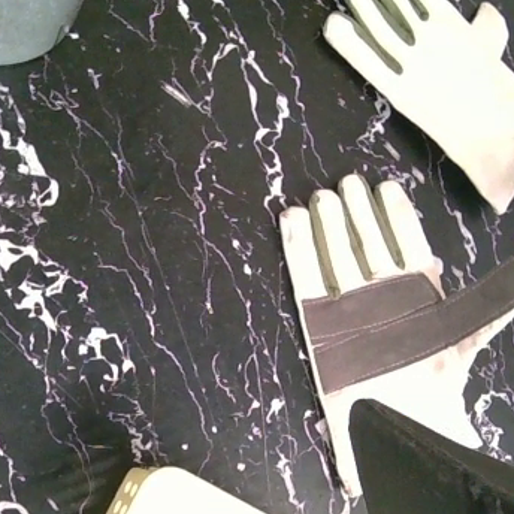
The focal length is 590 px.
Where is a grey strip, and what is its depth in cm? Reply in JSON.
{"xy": [387, 347], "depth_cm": 47.3}
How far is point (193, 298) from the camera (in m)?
0.447
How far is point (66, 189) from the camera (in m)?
0.421
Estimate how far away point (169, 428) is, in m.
0.431
